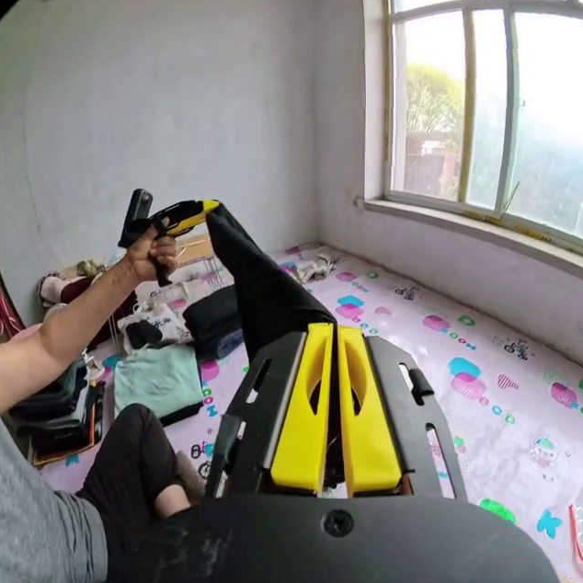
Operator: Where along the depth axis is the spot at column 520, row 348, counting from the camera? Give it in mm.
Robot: Close to 1166 millimeters.
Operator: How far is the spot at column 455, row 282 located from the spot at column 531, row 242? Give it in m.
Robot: About 0.662 meters.
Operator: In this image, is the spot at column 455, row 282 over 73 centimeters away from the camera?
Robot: yes
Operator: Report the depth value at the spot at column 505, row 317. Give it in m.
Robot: The camera is 1.401 meters from the spot at column 505, row 317.
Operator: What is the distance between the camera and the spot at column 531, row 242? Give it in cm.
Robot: Roughly 117.3 centimeters from the viewpoint.
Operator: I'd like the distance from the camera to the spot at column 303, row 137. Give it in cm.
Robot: 259.7 centimeters from the camera.
